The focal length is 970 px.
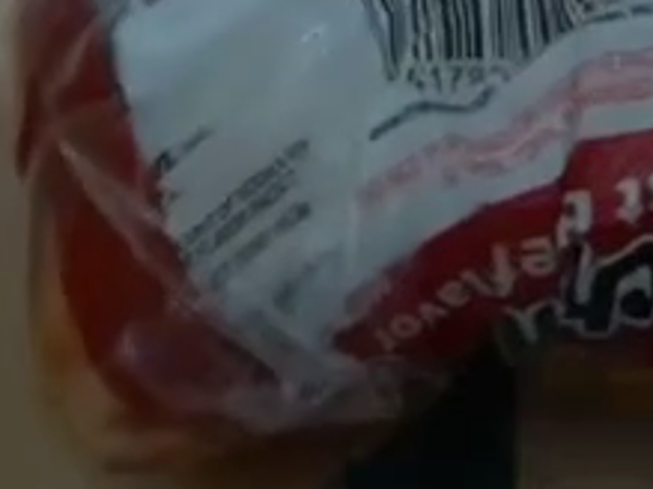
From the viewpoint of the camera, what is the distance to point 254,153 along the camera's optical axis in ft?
0.316

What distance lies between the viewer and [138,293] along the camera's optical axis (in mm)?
104

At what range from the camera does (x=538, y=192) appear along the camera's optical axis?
8.5 cm

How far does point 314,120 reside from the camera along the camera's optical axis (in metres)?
0.094

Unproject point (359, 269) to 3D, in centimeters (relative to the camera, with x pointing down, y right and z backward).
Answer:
(0.2, 0.3, -9.2)

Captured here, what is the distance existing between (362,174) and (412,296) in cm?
1.2

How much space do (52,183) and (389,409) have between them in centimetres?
4.3

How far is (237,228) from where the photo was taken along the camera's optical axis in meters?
0.097

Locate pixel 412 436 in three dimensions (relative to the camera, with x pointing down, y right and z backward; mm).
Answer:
(17, 8, -84)

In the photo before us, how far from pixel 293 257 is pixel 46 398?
2.32 inches

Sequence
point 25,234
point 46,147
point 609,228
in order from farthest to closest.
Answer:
point 25,234 > point 46,147 > point 609,228

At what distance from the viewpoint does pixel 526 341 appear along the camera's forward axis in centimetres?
9.1

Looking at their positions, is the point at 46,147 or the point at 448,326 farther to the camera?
the point at 46,147

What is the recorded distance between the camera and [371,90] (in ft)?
0.302

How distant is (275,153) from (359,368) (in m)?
0.022

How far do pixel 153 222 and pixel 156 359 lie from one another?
0.55 inches

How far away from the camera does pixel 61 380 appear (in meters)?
0.115

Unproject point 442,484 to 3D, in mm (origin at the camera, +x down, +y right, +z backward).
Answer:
(18, 9, -75)

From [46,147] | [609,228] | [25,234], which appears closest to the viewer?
[609,228]

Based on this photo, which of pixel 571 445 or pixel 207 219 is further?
pixel 571 445

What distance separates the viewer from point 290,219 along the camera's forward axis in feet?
0.309
